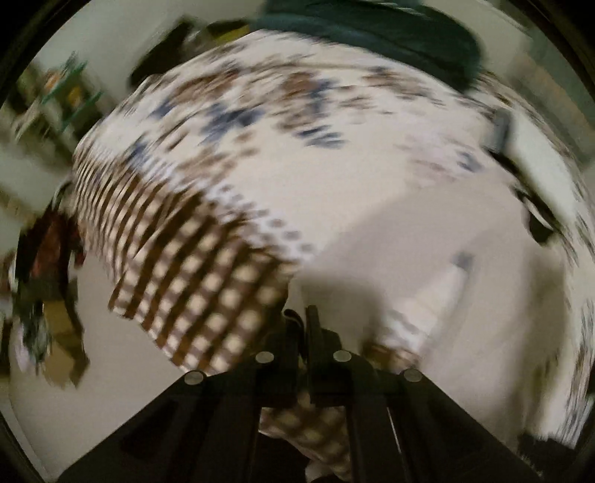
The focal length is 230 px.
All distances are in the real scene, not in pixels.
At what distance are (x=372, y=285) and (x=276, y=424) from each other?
0.486ft

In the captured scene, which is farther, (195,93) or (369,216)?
(195,93)

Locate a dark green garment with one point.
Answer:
(391, 33)

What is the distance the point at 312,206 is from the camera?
0.758ft

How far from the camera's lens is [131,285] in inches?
7.80

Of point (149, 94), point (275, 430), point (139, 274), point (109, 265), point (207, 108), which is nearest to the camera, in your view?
point (275, 430)

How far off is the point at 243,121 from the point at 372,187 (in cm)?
20.5

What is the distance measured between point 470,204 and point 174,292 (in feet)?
1.187

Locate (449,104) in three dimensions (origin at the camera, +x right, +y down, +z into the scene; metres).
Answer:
(0.349, -0.337, 0.348)

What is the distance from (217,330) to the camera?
0.188m

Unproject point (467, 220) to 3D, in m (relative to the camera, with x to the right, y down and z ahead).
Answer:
(0.205, -0.037, 0.215)

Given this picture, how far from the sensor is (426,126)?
30.2 centimetres

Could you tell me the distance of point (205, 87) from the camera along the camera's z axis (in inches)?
13.13

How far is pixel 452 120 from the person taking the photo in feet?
1.054

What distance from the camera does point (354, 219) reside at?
0.745 feet

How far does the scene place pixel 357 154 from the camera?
10.34 inches

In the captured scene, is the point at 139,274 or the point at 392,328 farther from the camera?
the point at 139,274

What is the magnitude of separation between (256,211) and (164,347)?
0.592 ft
